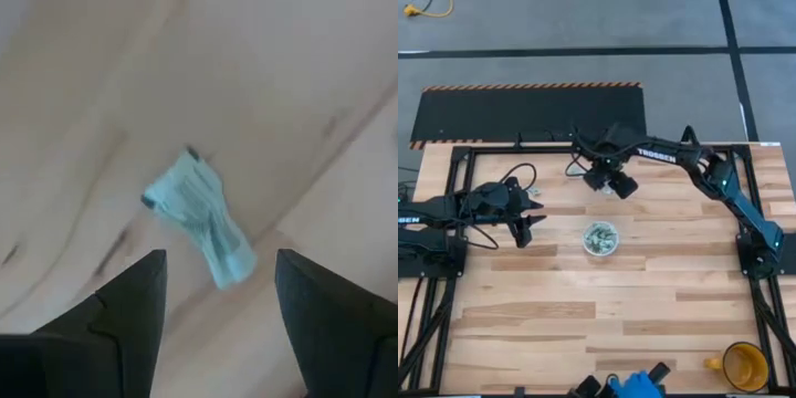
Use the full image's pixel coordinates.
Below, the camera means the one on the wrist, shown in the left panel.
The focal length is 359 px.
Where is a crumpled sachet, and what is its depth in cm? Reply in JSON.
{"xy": [199, 218], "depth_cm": 15.3}
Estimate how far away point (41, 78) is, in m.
0.132
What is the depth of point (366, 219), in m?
0.170
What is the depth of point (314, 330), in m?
0.081
